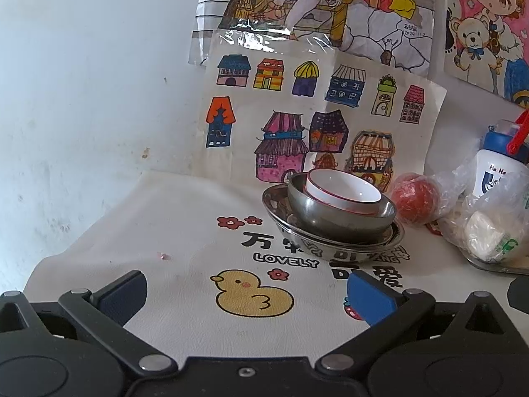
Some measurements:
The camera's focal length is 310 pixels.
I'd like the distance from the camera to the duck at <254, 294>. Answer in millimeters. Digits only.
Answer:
249
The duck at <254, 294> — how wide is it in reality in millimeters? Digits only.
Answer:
63
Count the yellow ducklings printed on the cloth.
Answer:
Just one
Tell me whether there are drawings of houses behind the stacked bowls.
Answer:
Yes, there are colorful drawings of houses behind the bowls.
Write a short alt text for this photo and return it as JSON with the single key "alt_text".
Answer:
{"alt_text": "Nested bowls on a light cloth printed with a cartoon animal, with colorful drawings on the wall behind and plastic bags to the right"}
